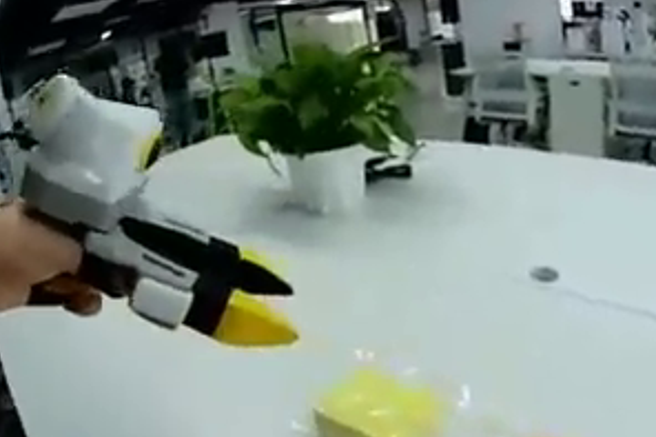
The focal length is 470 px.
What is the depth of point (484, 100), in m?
3.295
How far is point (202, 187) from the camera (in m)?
1.268
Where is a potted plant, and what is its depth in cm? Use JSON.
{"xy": [318, 109], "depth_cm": 74.2}
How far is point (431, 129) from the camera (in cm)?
438.9
